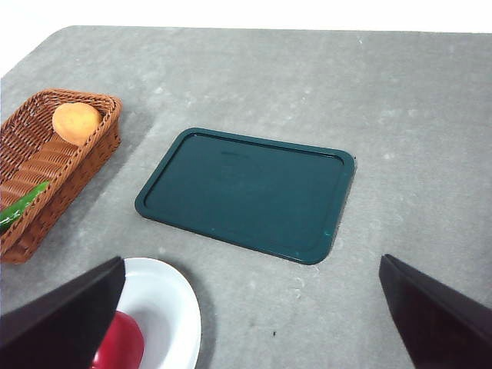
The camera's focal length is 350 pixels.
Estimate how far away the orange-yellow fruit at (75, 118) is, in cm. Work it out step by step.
Real size ≈ 6.0 cm
Edges: (63, 138), (85, 104)
Apparent size = √((85 - 63)² + (138 - 104)²) = 40 px
Distance from the camera = focal length · real size / apparent size = 350 · 6.0 / 40 = 52.5 cm
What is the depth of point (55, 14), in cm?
85.8
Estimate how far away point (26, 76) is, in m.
0.755
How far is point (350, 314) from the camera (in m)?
0.338
